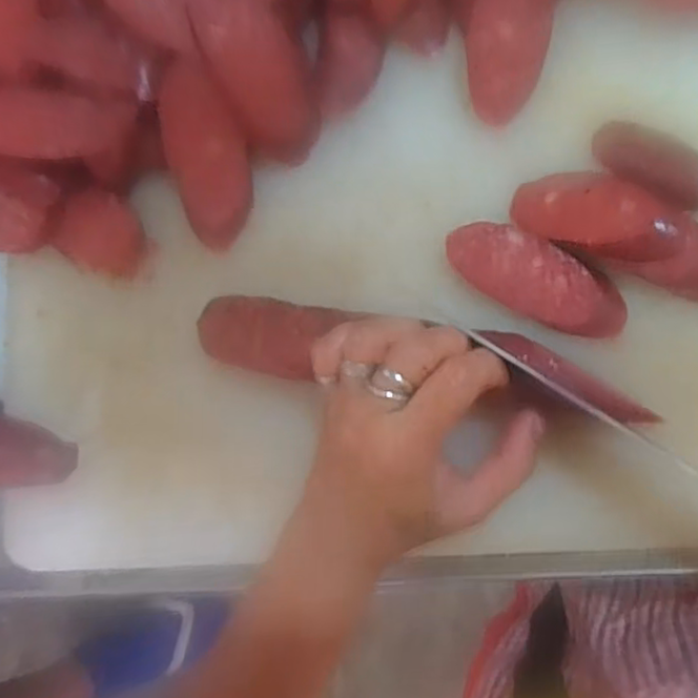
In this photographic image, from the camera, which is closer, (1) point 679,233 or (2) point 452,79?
(1) point 679,233

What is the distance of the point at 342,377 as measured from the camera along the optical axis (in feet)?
1.06

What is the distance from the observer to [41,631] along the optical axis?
1403 millimetres

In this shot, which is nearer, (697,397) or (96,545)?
(697,397)

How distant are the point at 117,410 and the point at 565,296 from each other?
0.26 metres

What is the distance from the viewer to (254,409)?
40.4 centimetres

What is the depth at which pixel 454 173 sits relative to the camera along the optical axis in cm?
38.3

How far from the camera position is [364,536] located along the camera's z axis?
327mm

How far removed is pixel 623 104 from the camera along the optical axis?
346mm

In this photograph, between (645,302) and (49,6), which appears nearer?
(645,302)

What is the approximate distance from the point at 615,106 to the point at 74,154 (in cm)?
28.1

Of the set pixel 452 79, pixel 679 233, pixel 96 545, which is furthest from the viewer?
pixel 96 545

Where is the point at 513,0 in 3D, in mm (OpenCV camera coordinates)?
(85, -176, 351)

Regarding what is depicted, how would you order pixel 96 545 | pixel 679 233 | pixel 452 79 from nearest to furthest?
1. pixel 679 233
2. pixel 452 79
3. pixel 96 545

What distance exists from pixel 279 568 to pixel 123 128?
238 mm

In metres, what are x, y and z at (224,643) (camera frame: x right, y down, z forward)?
(-0.049, 0.128, 0.336)

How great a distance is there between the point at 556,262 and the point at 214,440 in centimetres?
20.6

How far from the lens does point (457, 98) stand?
381 millimetres

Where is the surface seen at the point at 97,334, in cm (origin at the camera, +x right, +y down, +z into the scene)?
(-13.4, -0.9, 44.2)

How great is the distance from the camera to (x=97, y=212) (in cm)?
42.7

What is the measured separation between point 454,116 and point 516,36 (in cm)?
5.1

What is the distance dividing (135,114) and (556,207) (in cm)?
22.3

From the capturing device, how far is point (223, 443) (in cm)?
41.1
